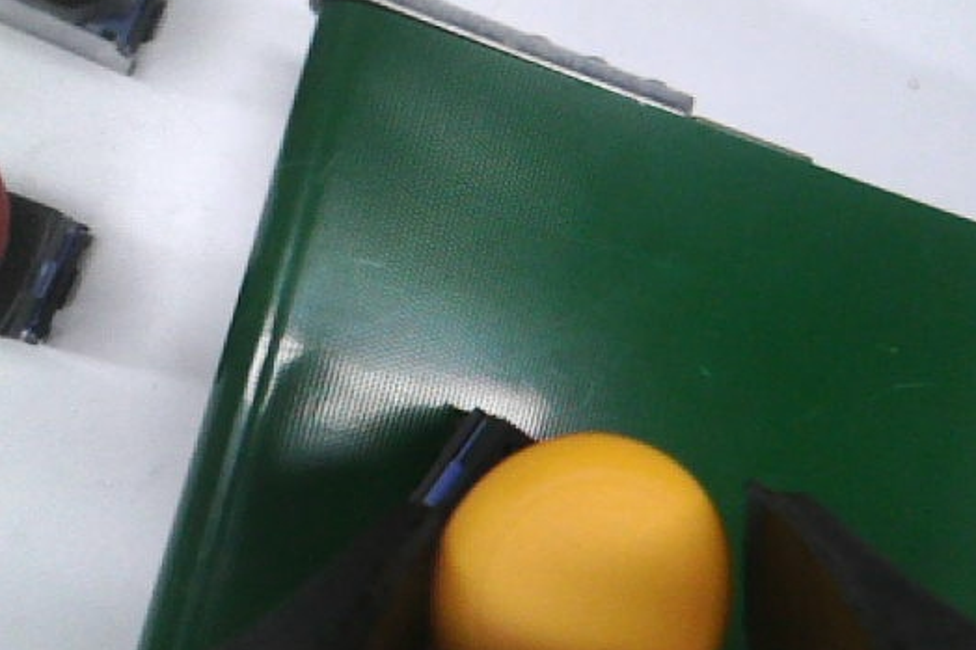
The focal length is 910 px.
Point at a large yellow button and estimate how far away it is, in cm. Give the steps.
Pixel: (582, 574)
Endpoints: (434, 595), (729, 595)
Size in pixels = 729 − 434 = 295 px
Real size ≈ 3.8 cm
Distance = focal length × real size ÷ size in pixels = 910 × 3.8 ÷ 295 = 11.7 cm
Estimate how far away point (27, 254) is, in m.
0.19
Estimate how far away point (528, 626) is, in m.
0.11
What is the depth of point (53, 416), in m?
0.22
